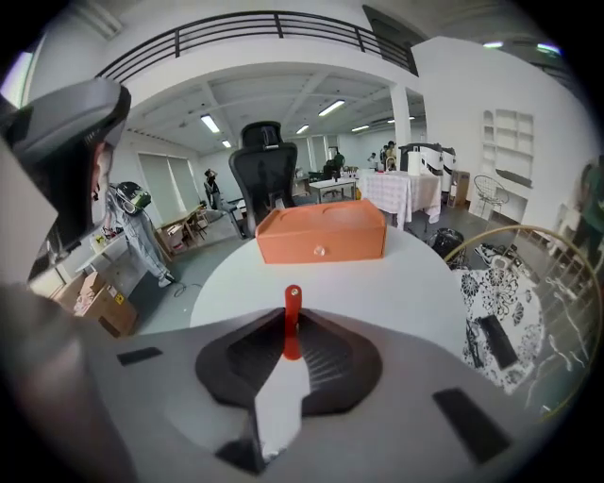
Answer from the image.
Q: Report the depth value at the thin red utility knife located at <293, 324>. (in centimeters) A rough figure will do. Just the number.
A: 10
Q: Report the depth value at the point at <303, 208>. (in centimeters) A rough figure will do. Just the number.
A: 34
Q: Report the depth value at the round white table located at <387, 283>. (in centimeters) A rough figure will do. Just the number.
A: 19
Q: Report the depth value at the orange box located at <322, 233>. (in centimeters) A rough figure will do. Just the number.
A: 24
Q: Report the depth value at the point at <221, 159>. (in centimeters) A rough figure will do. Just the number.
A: 475
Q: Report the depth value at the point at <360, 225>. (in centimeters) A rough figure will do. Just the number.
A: 23
